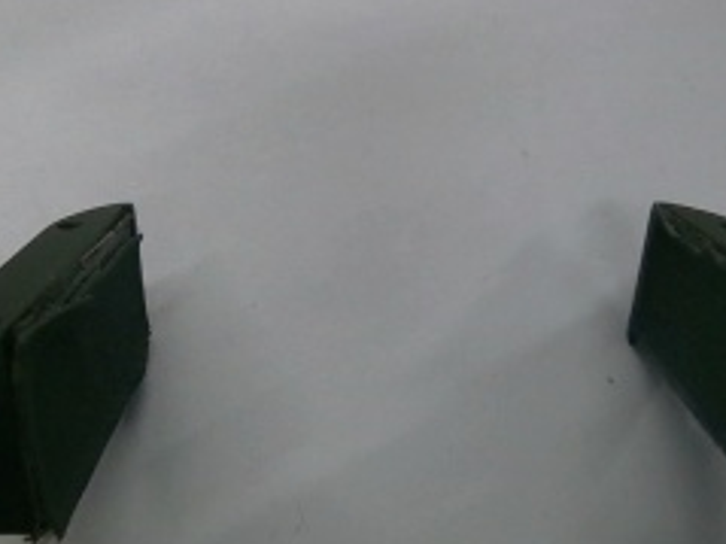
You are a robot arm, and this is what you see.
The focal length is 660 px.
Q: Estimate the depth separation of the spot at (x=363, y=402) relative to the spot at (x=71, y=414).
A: 3.0 cm
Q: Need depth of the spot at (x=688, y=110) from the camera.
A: 12.7 cm
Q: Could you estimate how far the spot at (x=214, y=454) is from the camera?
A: 9.9 cm
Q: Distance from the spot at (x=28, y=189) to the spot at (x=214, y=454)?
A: 5.9 cm
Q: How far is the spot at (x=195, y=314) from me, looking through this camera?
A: 10.8 cm
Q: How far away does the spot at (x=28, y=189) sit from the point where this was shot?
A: 11.7 cm
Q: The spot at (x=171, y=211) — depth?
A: 11.6 cm
